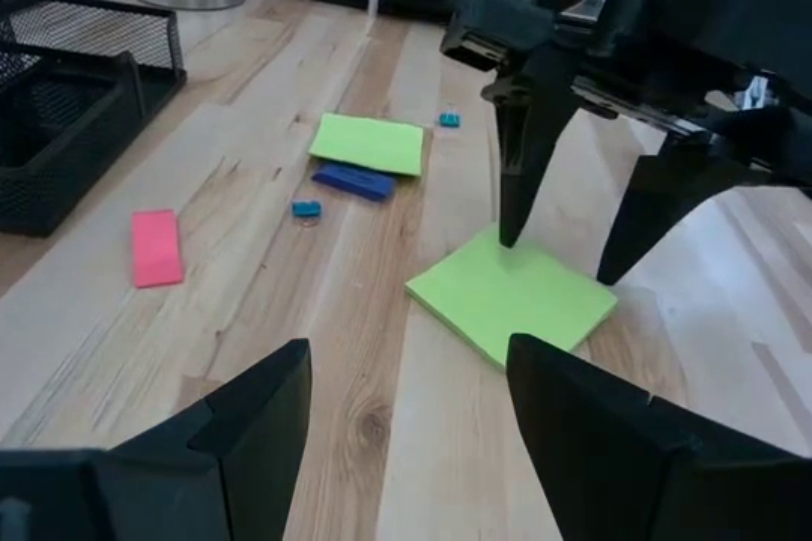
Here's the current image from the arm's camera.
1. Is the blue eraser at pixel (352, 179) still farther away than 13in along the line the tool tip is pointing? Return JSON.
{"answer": false}
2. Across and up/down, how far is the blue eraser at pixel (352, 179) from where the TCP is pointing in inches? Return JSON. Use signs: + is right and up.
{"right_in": -0.9, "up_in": 0.3}
